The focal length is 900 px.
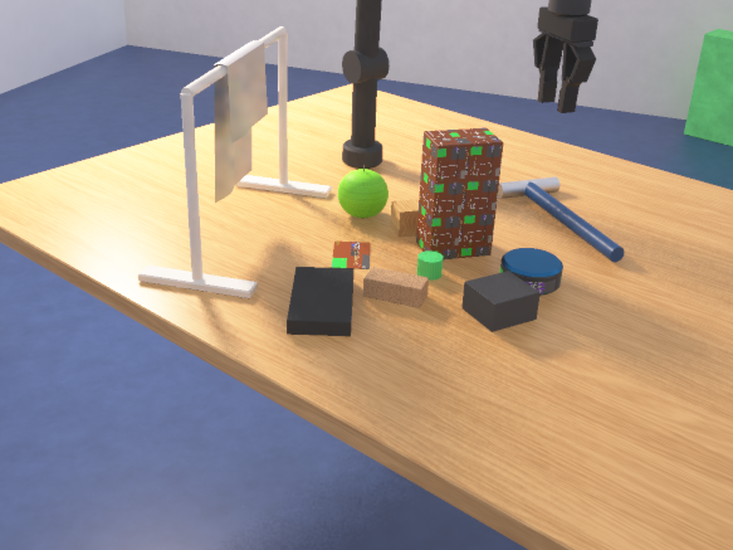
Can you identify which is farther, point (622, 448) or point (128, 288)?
point (128, 288)

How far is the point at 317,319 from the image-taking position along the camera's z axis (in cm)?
110.7

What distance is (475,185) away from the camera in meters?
1.264

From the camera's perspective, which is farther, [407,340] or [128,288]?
[128,288]

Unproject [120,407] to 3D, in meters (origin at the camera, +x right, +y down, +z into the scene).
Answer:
(-0.586, 0.314, 2.143)

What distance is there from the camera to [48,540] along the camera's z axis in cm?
175.6

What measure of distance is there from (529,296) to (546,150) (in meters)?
0.674

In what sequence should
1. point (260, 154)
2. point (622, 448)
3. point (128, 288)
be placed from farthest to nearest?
point (260, 154)
point (128, 288)
point (622, 448)

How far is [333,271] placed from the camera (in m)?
1.220

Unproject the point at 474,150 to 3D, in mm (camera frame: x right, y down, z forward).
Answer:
(149, -172, 1238)

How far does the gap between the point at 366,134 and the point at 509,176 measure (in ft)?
0.879

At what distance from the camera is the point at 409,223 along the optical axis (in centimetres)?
136.3

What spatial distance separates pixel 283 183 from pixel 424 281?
0.418 meters

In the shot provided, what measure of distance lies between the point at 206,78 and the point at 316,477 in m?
1.068

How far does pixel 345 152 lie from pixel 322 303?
0.544m

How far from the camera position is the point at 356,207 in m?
1.390

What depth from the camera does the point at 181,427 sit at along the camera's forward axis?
6.833ft

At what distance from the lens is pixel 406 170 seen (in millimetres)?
1619

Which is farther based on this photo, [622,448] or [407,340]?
[407,340]

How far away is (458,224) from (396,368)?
1.016 ft

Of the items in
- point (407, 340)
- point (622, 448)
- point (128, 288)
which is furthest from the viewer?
point (128, 288)

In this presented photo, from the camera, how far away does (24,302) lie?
8.394ft

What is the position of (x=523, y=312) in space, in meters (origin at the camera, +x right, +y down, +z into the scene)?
(0.201, 0.048, 1.146)
